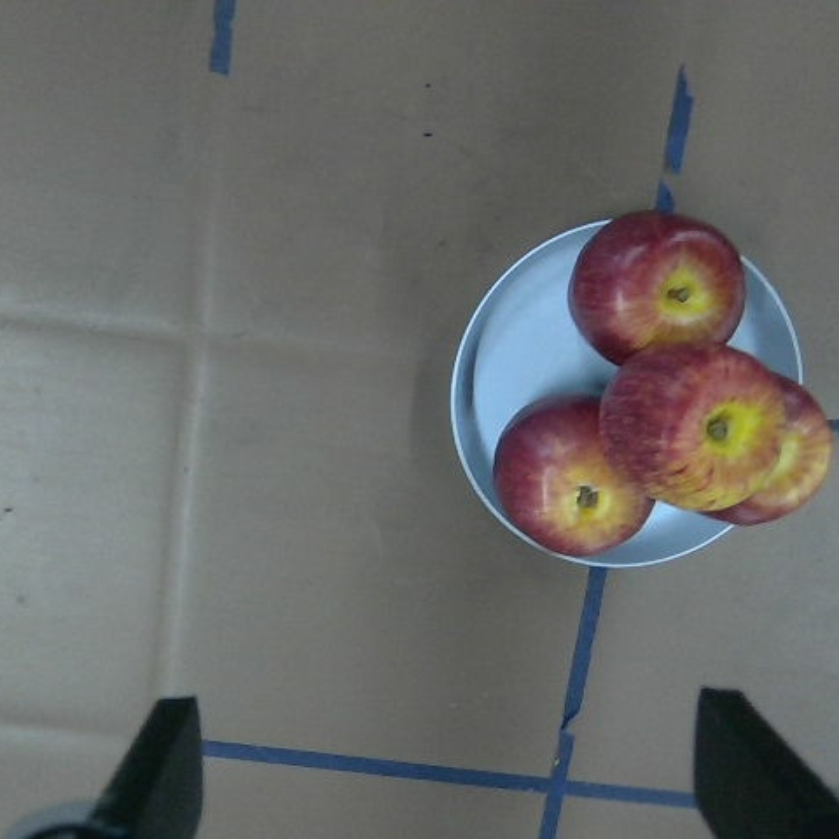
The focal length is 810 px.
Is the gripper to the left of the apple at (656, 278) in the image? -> Yep.
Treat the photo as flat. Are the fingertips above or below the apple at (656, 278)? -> Below.
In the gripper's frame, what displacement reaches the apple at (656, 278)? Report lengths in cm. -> Right 10.6 cm; up 10.0 cm; forward 20.9 cm.
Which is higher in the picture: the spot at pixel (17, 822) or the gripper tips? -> The gripper tips.
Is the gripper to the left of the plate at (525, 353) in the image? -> Yep.
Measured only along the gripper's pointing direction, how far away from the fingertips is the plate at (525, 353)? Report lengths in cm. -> 27.7 cm.
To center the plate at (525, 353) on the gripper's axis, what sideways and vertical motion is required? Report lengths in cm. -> Right 6.1 cm; up 6.5 cm.
